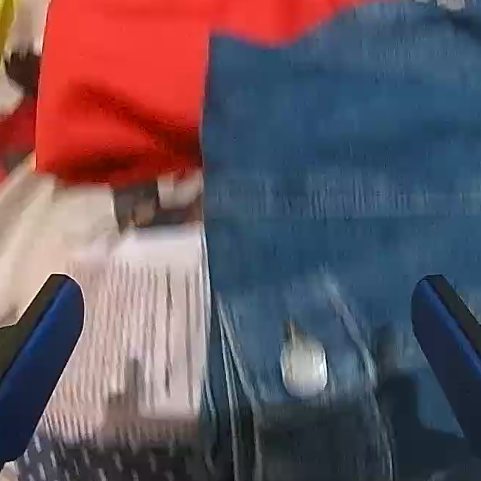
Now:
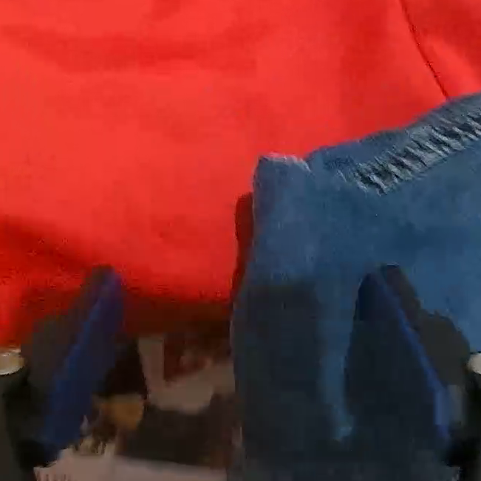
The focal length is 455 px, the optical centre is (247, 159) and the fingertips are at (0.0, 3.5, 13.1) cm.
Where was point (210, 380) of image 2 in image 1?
[197, 184]
